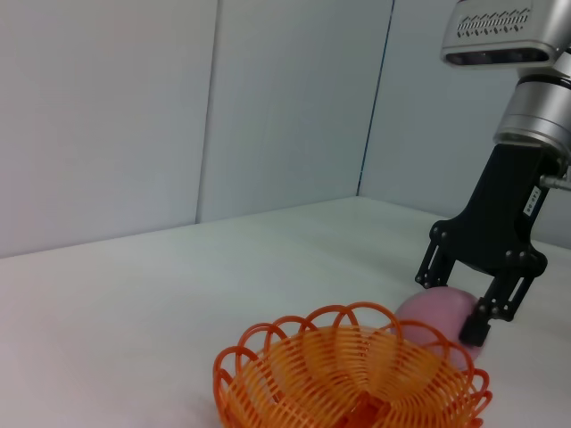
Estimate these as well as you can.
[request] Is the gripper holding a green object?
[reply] No, the object is pink.
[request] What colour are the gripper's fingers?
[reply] The gripper's fingers are black.
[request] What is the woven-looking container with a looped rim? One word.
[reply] Basket
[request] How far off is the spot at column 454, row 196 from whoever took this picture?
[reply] 87.9 centimeters
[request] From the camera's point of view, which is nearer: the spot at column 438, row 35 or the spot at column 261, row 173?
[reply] The spot at column 261, row 173
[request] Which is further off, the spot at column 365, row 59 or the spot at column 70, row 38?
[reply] The spot at column 365, row 59
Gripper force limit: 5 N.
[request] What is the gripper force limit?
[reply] The gripper force limit is 5 N.
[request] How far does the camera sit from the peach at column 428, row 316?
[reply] 39.0 centimeters
